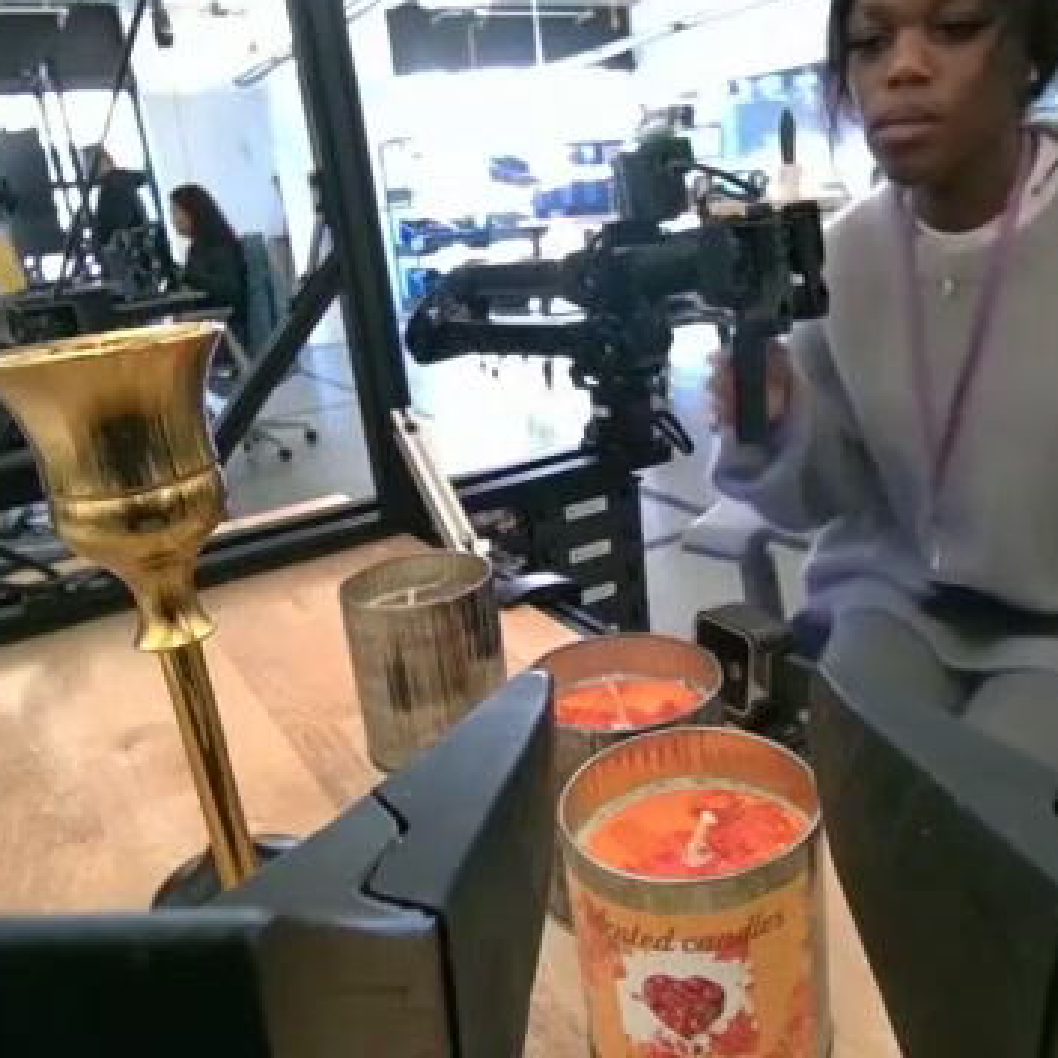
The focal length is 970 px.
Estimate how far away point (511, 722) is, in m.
0.089
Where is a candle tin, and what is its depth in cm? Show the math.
Location: (701, 949)
Opposite edges: (574, 900), (821, 889)
Size in pixels = sqrt((821 - 574)^2 + (900 - 889)^2) = 247 px
Actual size: about 6.8 cm
Distance = focal length * actual size / size in pixels = 970 * 6.8 / 247 = 26.7 cm
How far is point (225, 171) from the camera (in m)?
4.267
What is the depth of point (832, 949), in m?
0.333
